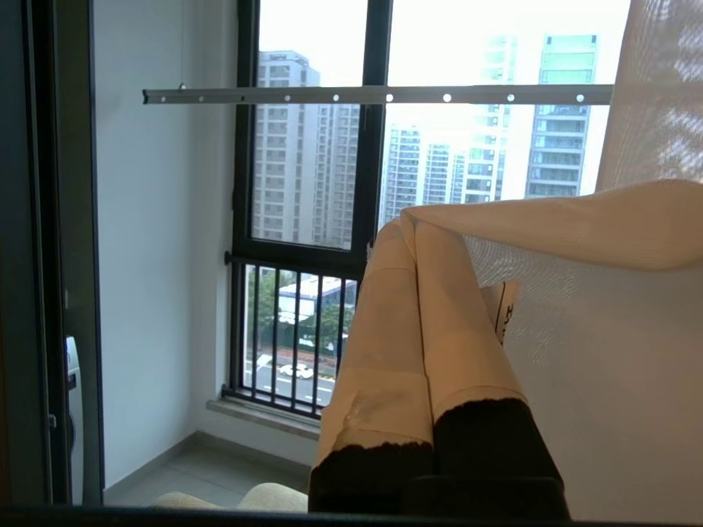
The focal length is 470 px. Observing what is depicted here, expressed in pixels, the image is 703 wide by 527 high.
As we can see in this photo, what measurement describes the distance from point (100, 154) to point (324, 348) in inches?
52.02

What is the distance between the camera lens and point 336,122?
221.7 cm

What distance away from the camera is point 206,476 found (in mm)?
2370

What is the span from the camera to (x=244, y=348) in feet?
8.514

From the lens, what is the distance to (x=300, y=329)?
243.4 cm

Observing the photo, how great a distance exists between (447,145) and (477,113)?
0.588 ft

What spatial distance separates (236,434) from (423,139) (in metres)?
1.809

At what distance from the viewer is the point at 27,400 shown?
77.8 cm

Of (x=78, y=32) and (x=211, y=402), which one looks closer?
(x=78, y=32)

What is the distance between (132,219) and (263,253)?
634 mm

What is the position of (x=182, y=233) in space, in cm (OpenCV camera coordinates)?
(-83.0, -14.5, 237.7)

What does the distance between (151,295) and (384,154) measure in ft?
4.237

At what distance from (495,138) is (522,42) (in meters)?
0.389

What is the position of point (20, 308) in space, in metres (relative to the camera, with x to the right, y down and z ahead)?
(-0.517, 0.071, 0.757)

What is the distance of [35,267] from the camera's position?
0.765m

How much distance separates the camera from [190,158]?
233.8cm

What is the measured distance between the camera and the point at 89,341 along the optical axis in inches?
81.09

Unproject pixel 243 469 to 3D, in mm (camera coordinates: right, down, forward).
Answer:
(-546, 1058, 2417)

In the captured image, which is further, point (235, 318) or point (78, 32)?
point (235, 318)

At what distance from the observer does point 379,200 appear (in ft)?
7.225
